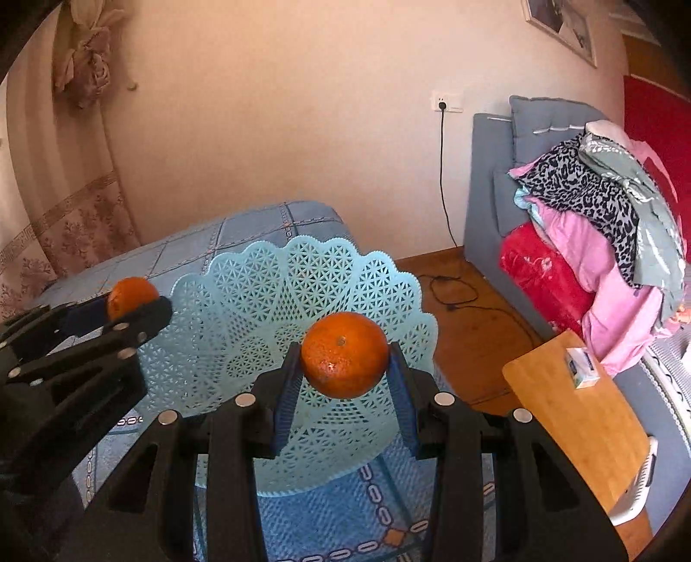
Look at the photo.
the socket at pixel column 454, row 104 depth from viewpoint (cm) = 98.5
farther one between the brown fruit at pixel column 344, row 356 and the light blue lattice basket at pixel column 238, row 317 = light blue lattice basket
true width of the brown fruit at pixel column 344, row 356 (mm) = 37
